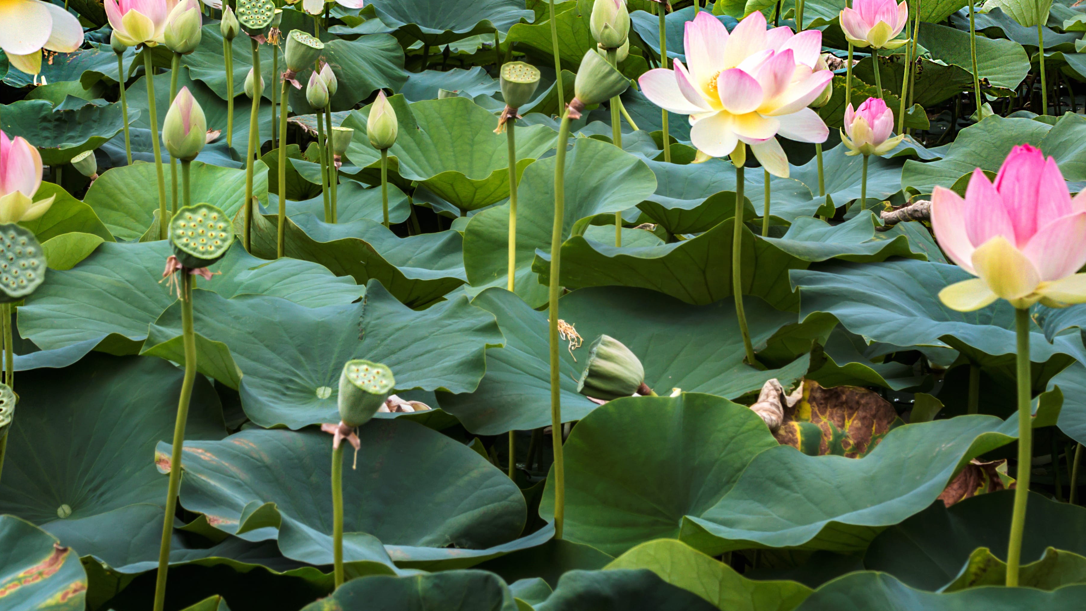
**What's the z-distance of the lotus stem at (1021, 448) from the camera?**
1551 mm

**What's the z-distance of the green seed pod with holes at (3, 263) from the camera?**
1465 mm

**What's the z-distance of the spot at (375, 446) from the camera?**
1972 mm

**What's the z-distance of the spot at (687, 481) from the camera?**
1915 mm

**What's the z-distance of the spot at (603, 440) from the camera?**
1933 mm

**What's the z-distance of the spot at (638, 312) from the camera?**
2379 mm

